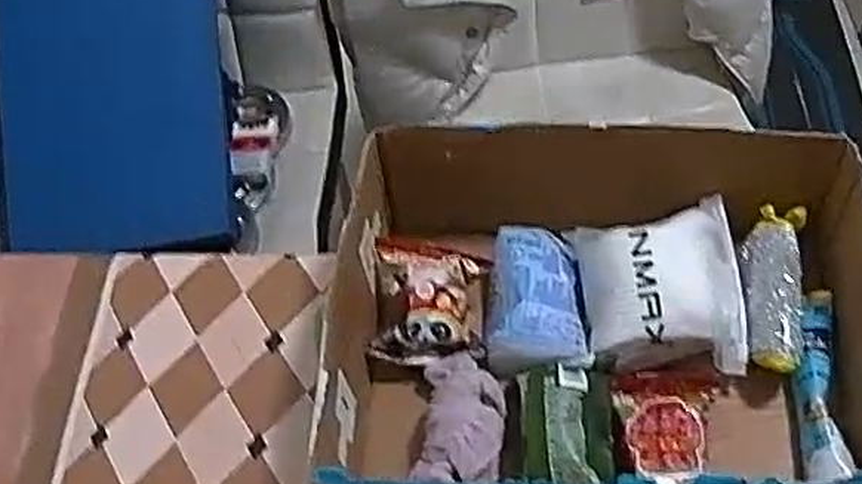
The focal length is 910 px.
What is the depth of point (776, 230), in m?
0.610
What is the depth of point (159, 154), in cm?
103.7
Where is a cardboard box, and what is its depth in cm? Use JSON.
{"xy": [448, 185], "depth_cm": 63.6}
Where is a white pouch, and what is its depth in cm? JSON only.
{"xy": [661, 284], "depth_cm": 57.2}
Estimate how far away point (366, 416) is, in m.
0.581
